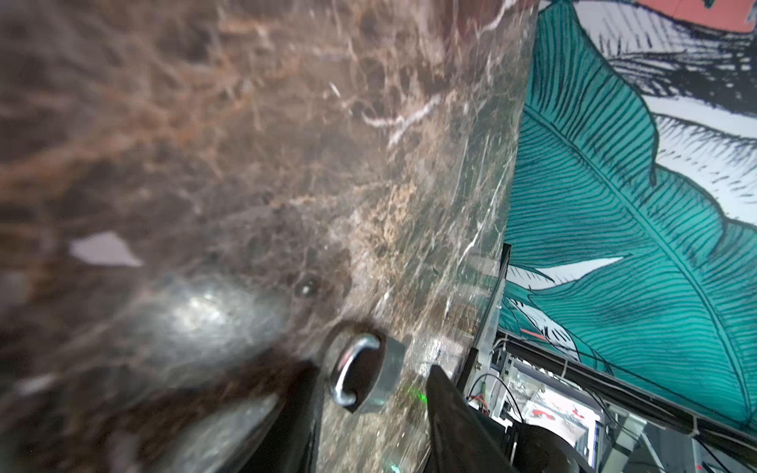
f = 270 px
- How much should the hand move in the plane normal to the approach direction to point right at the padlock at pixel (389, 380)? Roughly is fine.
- right by 1 centimeter, then down by 2 centimeters
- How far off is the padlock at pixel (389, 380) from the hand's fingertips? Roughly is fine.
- roughly 3 centimeters
